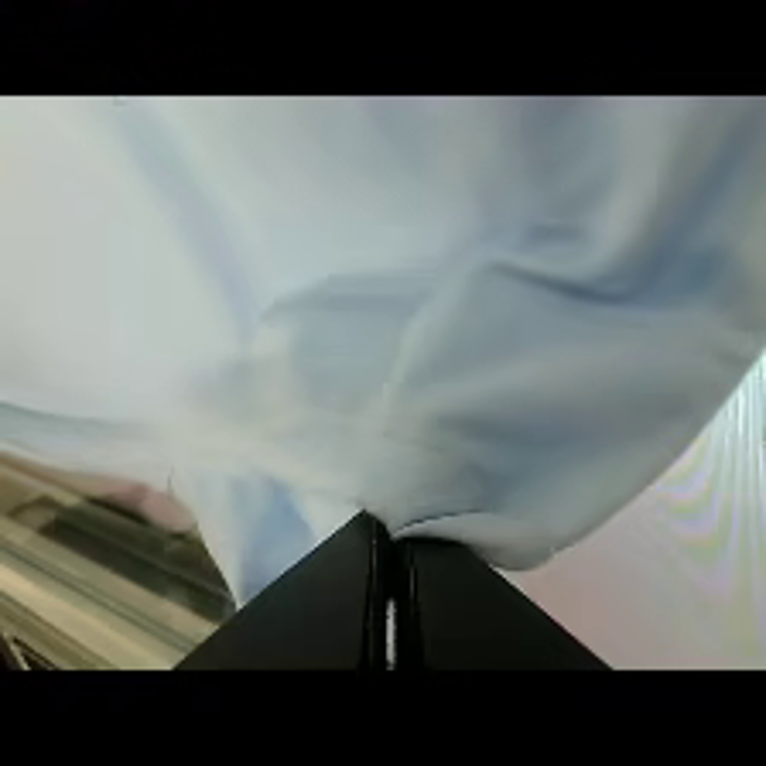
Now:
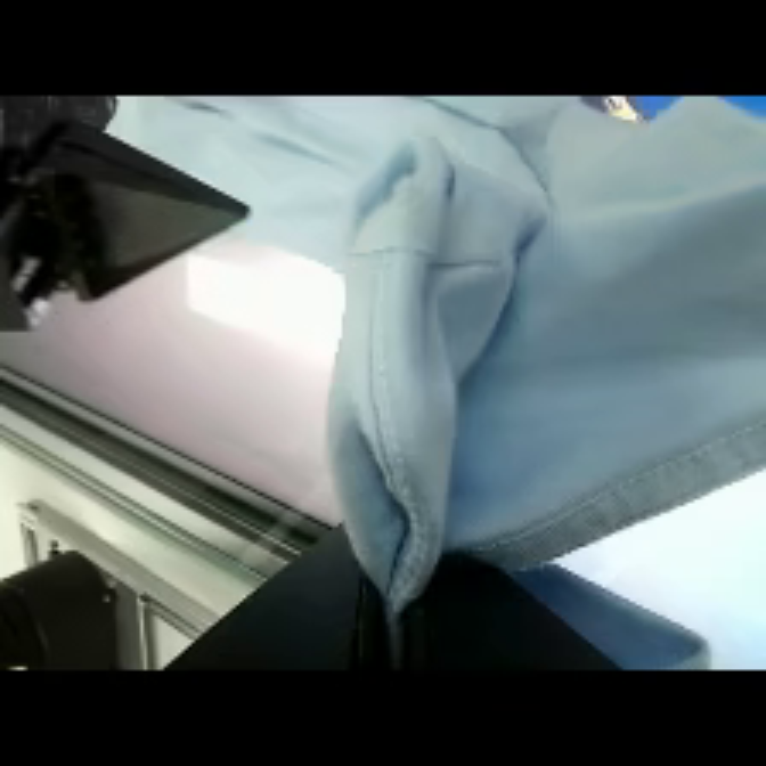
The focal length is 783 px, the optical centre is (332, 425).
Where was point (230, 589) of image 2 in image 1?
[66, 598]
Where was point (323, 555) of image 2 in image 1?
on the gripper
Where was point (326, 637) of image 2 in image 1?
on the gripper
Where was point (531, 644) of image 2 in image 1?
on the gripper
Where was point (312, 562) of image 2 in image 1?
on the gripper
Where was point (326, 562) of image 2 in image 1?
on the gripper
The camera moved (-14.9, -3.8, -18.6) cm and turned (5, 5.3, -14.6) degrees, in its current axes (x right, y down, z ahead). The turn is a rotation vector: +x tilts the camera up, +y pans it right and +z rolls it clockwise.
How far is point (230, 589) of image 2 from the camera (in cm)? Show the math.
In image 1: (66, 598)
Lens distortion: small
With the camera's turn undone = (66, 598) rotated by (-5, -5.3, 14.6) degrees = (-70, 592)
Disparity in x = -70 - 230 = -300 px
Pixels from centre = -70 - 332 = -402 px
Depth = (focal length × move right - pixels from centre × move ahead) / disparity = (783 × (-14.9) - (-402) × (-18.6)) / (-300) = (-11666.7 - 7477.2) / (-300) = -19143.9 / (-300) = 63.8 cm
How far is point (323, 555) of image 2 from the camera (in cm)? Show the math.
In image 1: it moves with the camera, so can't triangulate
Estimated depth ≈ 14.5 cm
